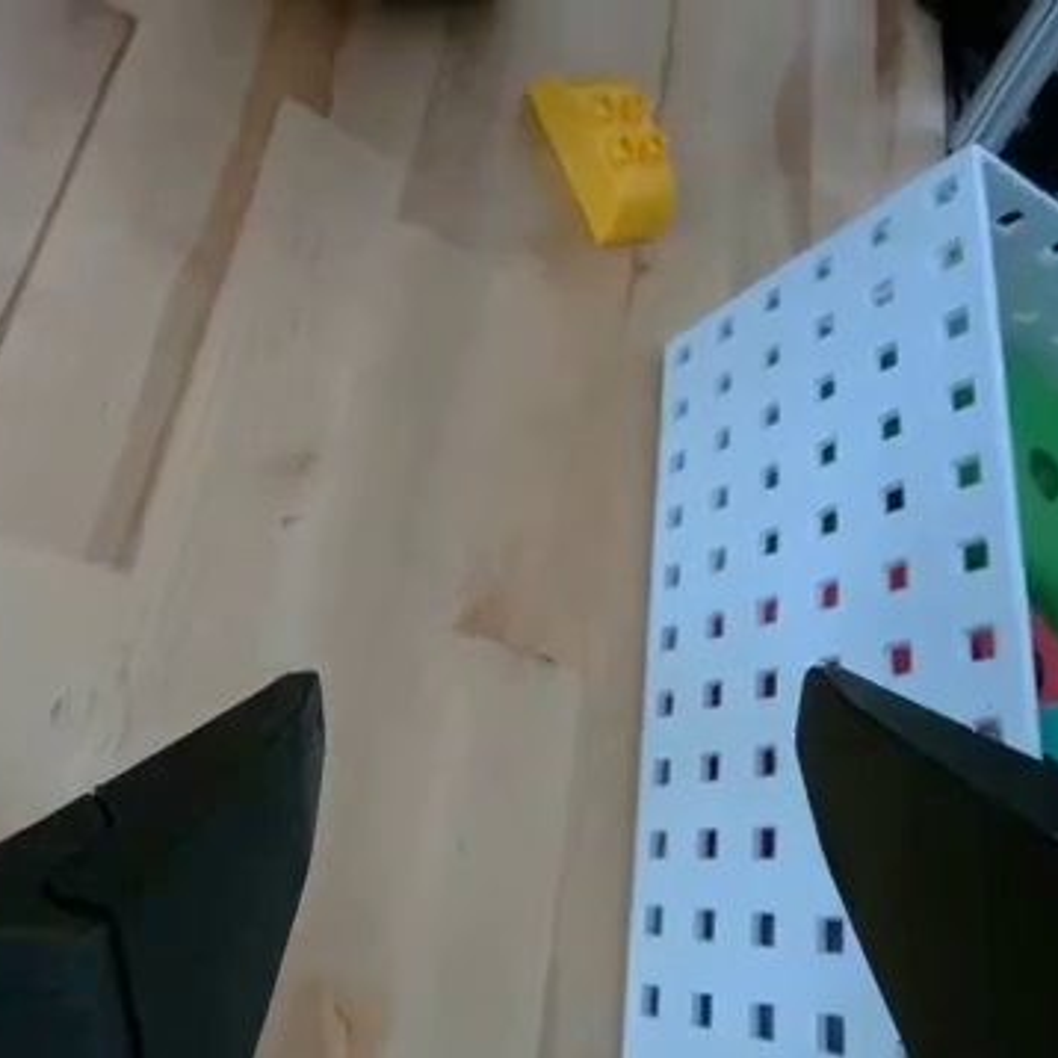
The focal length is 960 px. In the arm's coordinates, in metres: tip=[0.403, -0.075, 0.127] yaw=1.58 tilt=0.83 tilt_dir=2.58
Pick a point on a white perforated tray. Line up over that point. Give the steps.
White perforated tray: at (834, 506)
Going straight down, the gripper lands at: (224, 785)
Error right in the picture ≈ 0.132 m
Error up in the picture ≈ 0.070 m
Picture right, in the arm's axes = (cos(yaw), sin(yaw)) = (cos(1.58), sin(1.58)) = (-0.009, 1.000)
Picture up, in the arm's axes = (-sin(yaw), cos(yaw)) = (-1.000, -0.009)
Move = error right × picture right + error up × picture up = 0.132 × (-0.009, 1.000) + 0.070 × (-1.000, -0.009) = (-0.071, 0.131) m
New position = tip + move = (0.403, -0.075) + (-0.071, 0.131) = (0.332, 0.056) m
Distance to move = √((-0.071)² + 0.131²) = 0.149 m
Lined up before the move (within 0.02 m)? 0.149 ≥ 0.02, so no
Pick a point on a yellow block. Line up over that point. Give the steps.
Yellow block: at (589, 107)
Going straight down, the gripper lands at: (224, 785)
Error right in the picture ≈ 0.101 m
Error up in the picture ≈ 0.227 m
Picture right, in the arm's axes = (cos(yaw), sin(yaw)) = (cos(1.58), sin(1.58)) = (-0.009, 1.000)
Picture up, in the arm's axes = (-sin(yaw), cos(yaw)) = (-1.000, -0.009)
Move = error right × picture right + error up × picture up = 0.101 × (-0.009, 1.000) + 0.227 × (-1.000, -0.009) = (-0.228, 0.099) m
New position = tip + move = (0.403, -0.075) + (-0.228, 0.099) = (0.175, 0.024) m
Distance to move = √((-0.228)² + 0.099²) = 0.249 m
Lined up before the move (within 0.02 m)? 0.249 ≥ 0.02, so no
